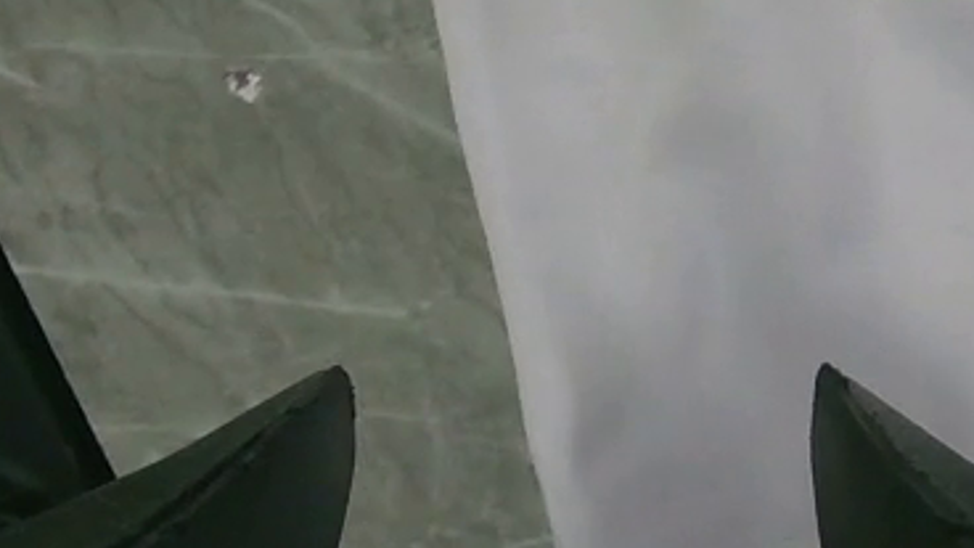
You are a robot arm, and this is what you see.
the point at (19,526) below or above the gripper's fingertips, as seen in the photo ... below
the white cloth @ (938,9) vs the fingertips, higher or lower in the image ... higher
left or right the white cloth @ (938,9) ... right
